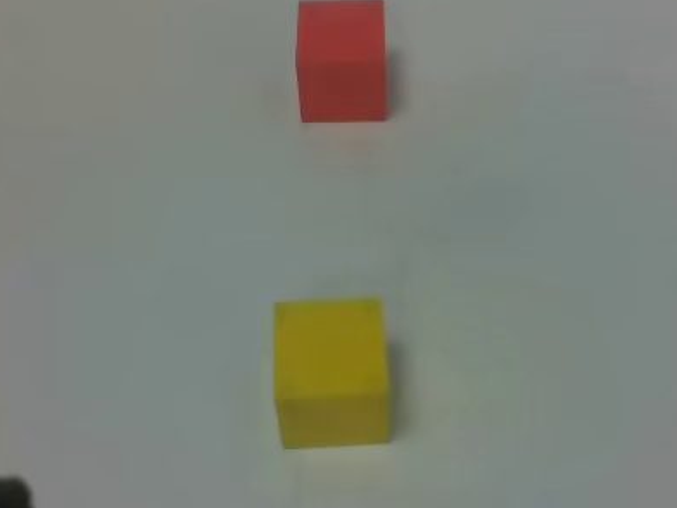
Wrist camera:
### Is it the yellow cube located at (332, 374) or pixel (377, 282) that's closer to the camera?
The yellow cube located at (332, 374).

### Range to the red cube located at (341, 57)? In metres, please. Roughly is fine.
0.47 metres.

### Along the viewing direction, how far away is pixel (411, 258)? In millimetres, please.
449 millimetres.

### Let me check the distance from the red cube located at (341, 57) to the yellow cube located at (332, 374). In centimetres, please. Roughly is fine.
16 centimetres.

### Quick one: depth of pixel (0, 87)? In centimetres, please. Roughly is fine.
52 centimetres.

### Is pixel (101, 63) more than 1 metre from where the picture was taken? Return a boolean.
False

